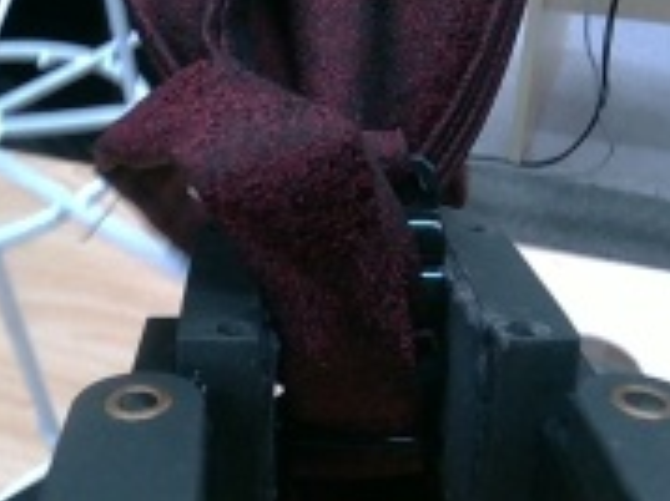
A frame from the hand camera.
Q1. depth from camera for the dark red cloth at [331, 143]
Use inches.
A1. 3.1 in

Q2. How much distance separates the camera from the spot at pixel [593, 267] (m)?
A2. 0.447 m

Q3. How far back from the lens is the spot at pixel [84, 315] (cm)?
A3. 43.0 cm

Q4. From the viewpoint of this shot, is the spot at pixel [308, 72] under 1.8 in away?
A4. nope

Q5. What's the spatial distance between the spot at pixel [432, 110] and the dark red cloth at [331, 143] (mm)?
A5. 27 mm

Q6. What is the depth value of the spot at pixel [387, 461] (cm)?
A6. 8.9 cm

